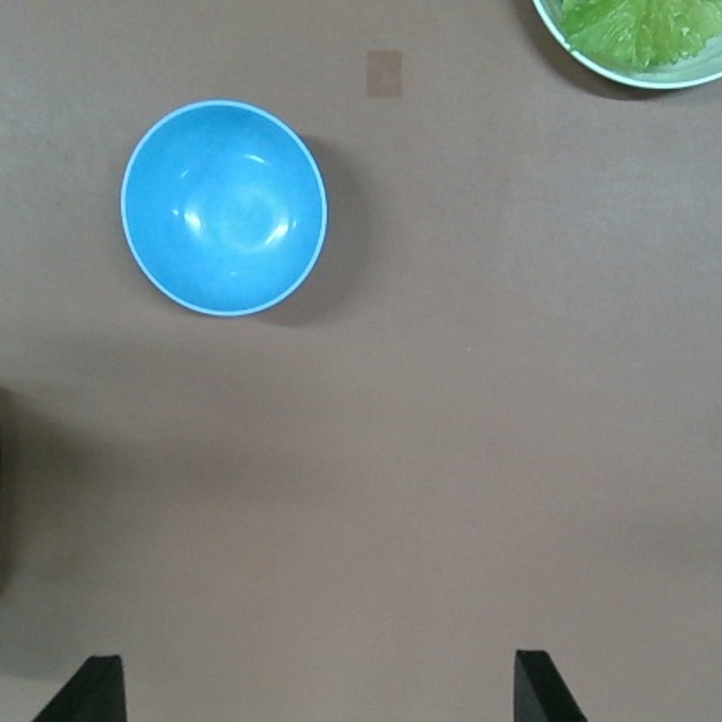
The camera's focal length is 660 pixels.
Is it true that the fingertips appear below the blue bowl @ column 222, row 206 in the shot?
Yes.
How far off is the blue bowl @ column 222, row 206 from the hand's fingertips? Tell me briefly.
38.4 centimetres, roughly.
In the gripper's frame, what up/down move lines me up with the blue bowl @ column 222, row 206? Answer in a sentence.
Move the gripper 18.4 centimetres up.
